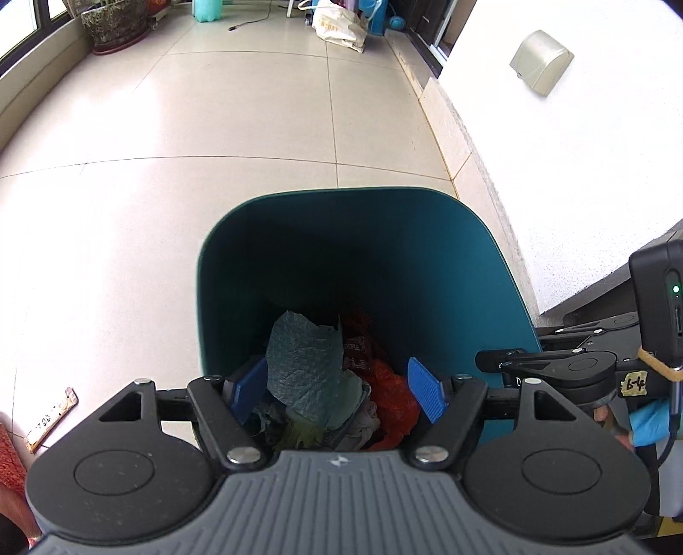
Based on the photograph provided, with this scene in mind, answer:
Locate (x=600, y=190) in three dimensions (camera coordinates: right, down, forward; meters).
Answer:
(0.356, -0.133, 0.317)

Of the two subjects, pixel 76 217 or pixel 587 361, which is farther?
pixel 76 217

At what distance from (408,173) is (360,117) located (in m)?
0.216

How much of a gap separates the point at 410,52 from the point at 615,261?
1124 millimetres

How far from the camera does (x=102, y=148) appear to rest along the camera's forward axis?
0.533 meters

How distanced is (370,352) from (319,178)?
36.6cm

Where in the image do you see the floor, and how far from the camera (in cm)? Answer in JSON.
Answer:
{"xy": [213, 127], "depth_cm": 61.6}

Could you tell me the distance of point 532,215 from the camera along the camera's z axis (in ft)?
1.514

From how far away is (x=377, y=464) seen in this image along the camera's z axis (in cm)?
5.8

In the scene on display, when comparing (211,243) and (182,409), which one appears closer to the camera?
(182,409)

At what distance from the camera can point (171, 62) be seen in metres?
0.733

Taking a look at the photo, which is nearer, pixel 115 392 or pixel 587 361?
pixel 587 361

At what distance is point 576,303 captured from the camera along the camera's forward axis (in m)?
0.399

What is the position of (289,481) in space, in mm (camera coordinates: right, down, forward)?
(-10, 37, 52)

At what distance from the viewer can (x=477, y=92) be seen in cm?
58.5

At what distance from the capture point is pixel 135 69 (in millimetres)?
694

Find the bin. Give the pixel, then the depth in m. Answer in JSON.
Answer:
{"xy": [448, 222], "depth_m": 0.254}

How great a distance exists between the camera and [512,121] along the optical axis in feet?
1.597

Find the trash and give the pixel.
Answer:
[305, 366]

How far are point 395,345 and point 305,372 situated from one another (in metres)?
0.125
